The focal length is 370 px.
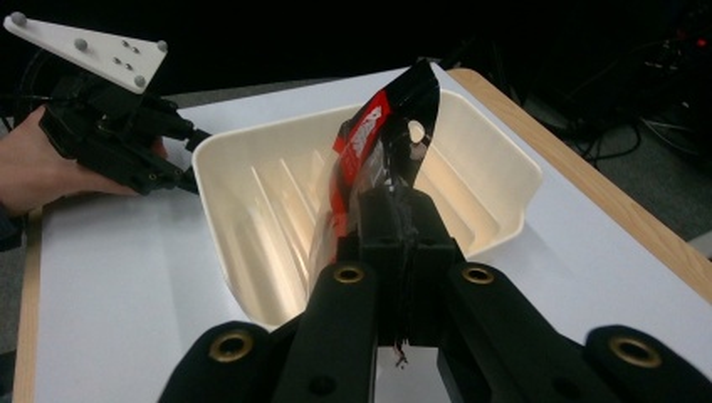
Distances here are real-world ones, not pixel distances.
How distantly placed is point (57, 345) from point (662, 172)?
1874 mm

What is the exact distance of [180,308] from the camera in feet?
0.900

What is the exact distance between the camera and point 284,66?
54.04 inches

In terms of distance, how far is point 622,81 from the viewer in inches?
49.39

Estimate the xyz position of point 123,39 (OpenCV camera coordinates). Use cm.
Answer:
(-16.2, -11.3, 25.3)

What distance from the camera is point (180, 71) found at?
4.007 feet

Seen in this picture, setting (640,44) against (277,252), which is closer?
(277,252)

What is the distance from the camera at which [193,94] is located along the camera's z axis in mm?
1287

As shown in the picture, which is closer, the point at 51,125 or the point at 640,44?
the point at 51,125

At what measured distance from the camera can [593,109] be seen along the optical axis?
54.52 inches

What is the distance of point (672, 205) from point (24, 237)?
69.52 inches

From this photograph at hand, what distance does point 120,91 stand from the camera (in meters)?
0.250

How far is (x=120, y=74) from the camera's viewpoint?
23.7cm

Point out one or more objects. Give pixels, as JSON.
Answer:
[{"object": "tray", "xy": [261, 209]}]

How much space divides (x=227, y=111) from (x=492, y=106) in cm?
36.0

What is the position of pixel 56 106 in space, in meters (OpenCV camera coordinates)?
(-0.208, -0.066, 0.252)

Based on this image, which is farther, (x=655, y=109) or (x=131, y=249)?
(x=655, y=109)

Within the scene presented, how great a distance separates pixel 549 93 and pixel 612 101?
216mm
